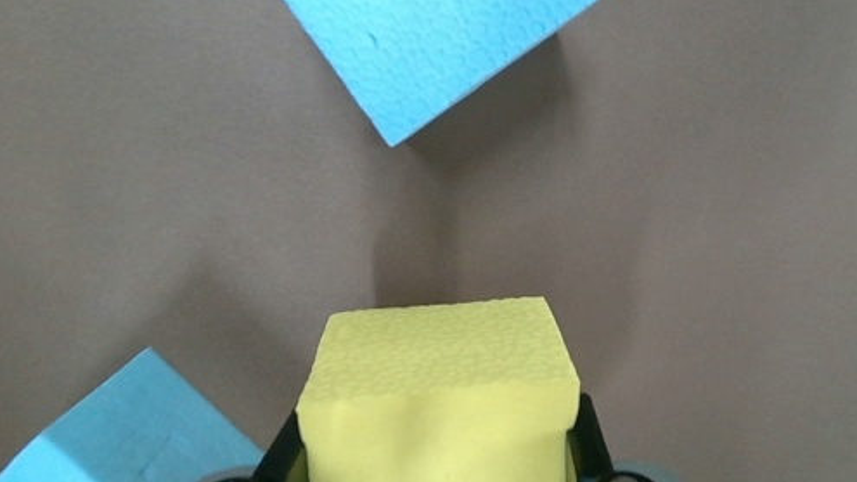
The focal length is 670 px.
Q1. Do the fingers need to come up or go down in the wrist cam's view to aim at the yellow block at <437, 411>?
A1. Up

